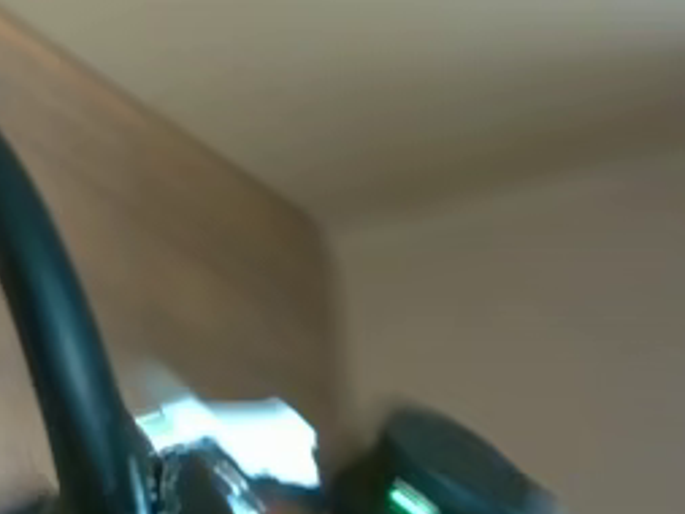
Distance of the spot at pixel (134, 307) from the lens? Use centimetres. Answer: 72.2 cm
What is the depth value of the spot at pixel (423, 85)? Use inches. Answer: 33.6 in
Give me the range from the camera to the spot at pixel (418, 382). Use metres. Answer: 1.071 m
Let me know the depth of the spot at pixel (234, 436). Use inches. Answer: 11.2 in
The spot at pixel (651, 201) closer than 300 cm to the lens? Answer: yes
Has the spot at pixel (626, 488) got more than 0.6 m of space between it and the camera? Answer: yes
